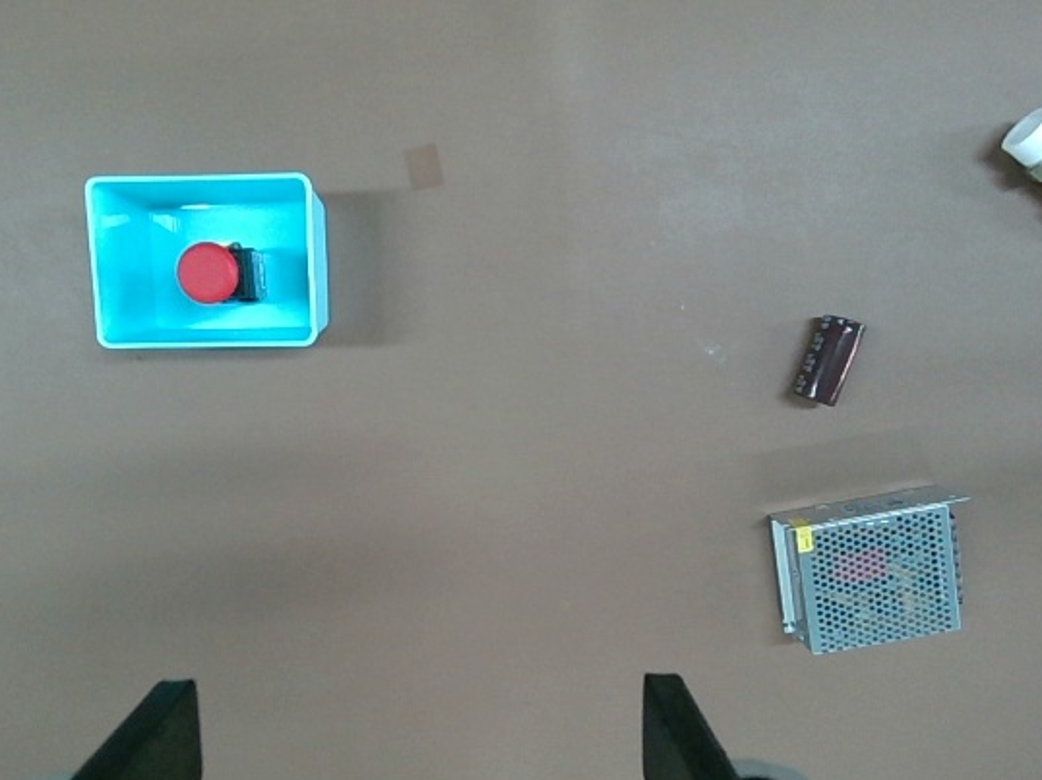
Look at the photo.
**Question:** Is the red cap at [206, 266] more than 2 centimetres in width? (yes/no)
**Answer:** Yes

